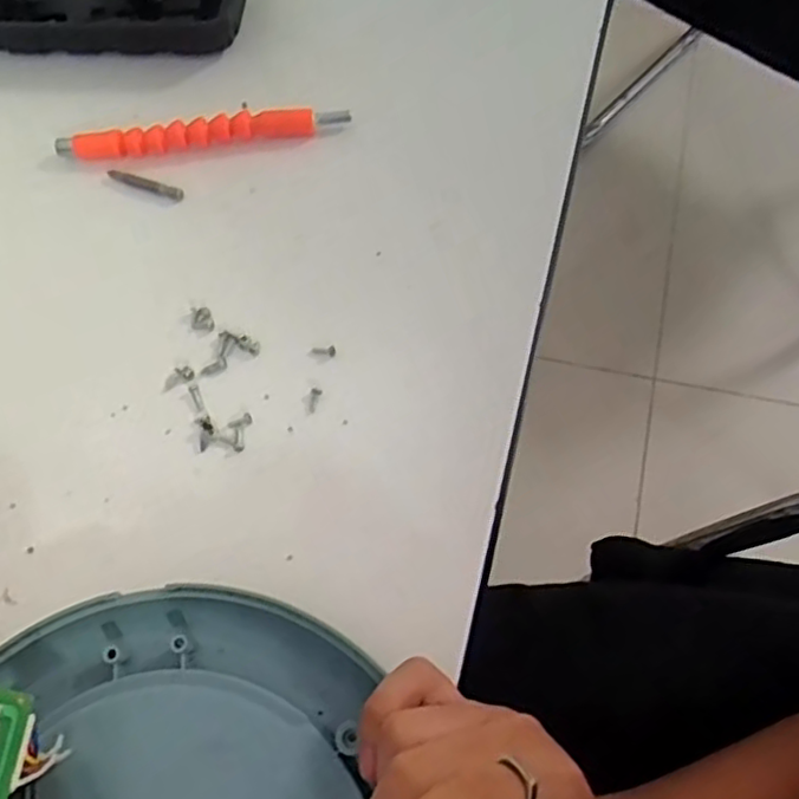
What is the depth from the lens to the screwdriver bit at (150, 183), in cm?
43.0
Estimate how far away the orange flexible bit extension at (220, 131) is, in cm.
43.7
